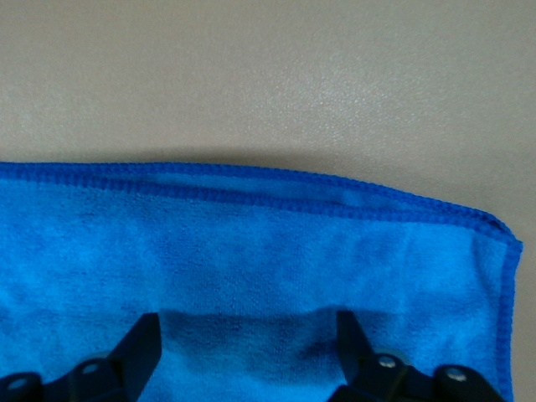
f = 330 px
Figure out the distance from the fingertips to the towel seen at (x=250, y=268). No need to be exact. About 0.03 m.
